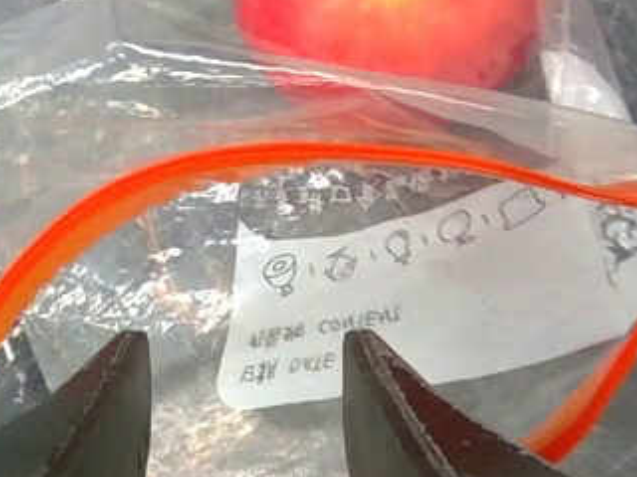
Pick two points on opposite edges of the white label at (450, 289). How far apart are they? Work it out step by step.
True size: about 3.9 cm
Endpoints: (438, 208), (465, 379)
Size in the image = sqrt((465 - 438)^2 + (379 - 208)^2) = 173 px
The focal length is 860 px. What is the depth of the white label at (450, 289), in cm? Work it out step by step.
Distance = focal length * true size / size in the image = 860 * 3.9 / 173 = 19.4 cm
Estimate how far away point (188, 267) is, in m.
0.239
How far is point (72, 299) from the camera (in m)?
0.250
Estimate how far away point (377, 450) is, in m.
0.103
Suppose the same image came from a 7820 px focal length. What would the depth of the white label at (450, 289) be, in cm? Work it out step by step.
Distance = focal length * true size / size in the image = 7820 * 3.9 / 173 = 176.3 cm
